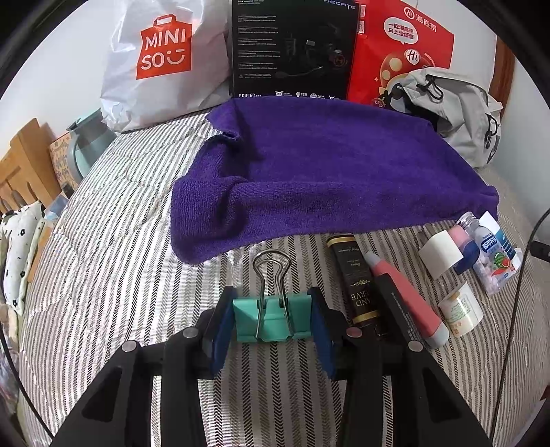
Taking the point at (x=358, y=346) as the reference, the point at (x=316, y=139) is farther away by 16.7 cm.
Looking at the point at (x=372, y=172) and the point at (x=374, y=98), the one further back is the point at (x=374, y=98).
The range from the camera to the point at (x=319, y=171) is 19.2 cm.
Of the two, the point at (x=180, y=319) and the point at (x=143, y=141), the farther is the point at (x=143, y=141).
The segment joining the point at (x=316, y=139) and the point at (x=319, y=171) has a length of 6.7 cm.
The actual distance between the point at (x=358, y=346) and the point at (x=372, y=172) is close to 18.8 cm.
